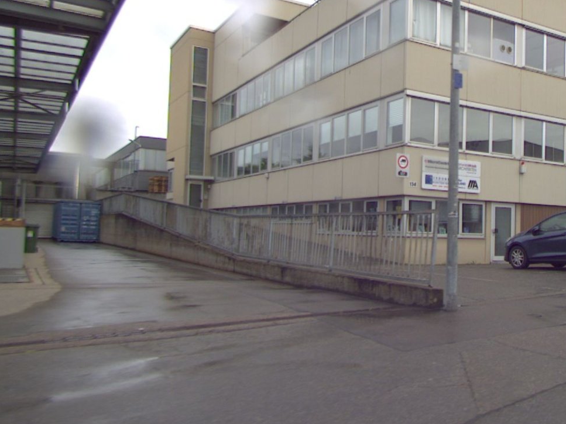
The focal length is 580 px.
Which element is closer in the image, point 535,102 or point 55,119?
point 535,102

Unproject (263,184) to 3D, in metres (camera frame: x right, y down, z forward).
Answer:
(-0.89, -1.30, 28.79)

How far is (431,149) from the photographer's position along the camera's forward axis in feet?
59.5

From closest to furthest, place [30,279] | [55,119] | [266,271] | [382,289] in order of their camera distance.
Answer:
1. [382,289]
2. [30,279]
3. [266,271]
4. [55,119]

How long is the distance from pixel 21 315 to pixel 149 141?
47.7 metres

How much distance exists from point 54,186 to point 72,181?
1377 mm

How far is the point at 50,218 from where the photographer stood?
4722 cm

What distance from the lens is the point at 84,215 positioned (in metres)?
41.1

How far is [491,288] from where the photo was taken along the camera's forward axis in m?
9.73

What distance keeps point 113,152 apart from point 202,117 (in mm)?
34010

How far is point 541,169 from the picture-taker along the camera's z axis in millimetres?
20086

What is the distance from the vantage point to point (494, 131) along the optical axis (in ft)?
68.4

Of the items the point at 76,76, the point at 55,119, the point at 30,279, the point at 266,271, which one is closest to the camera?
the point at 30,279

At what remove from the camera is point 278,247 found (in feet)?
44.3

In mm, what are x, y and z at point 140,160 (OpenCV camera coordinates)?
(-12384, -4416, 54390)

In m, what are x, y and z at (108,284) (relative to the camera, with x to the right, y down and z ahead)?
(-3.10, 1.27, 11.25)

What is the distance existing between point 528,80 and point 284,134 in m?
13.3

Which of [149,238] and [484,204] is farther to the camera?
[149,238]

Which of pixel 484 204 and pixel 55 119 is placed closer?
pixel 484 204

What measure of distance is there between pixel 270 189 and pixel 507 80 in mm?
12354

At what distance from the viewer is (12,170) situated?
43631mm

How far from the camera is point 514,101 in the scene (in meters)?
19.6

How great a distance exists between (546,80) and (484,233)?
6.23m
